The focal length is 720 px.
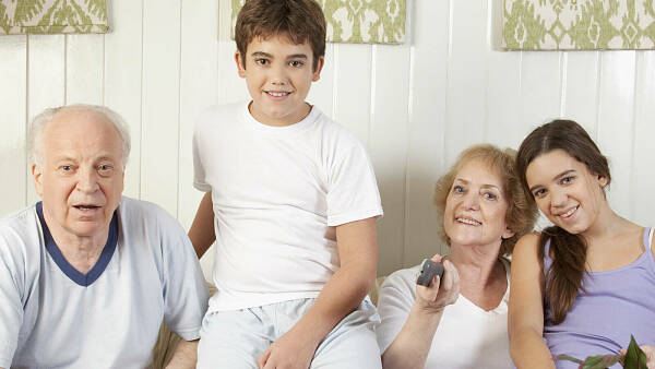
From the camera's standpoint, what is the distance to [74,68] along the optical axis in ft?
8.48

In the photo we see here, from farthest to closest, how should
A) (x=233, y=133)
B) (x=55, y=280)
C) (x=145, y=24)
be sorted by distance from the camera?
(x=145, y=24) > (x=233, y=133) > (x=55, y=280)

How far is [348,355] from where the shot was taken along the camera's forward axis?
5.43 feet

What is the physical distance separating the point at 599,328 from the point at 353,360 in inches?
25.7

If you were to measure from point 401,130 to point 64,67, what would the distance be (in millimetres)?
1224

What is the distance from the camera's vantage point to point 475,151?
2.16 meters

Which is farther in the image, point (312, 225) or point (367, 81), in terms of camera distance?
point (367, 81)

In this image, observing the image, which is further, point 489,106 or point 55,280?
point 489,106

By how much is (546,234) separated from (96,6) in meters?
1.67

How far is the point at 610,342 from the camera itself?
1.80 meters

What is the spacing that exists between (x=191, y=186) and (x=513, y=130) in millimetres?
1177

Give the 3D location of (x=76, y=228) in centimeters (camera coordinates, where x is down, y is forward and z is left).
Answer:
(10, 159, 55)

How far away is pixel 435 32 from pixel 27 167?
1.55m

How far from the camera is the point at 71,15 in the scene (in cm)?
252

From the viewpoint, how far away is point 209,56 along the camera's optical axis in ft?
8.44

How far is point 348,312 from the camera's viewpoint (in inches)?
71.0

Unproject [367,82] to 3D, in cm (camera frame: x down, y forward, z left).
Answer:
(-36, 257, -14)

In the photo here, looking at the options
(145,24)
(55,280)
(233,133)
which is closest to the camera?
(55,280)

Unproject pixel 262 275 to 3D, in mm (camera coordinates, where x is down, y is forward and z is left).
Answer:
(228, 1808, 162)

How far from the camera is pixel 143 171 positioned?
263 centimetres

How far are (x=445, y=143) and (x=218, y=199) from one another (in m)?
1.00

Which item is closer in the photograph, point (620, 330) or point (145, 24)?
point (620, 330)

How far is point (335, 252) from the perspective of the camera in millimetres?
1896
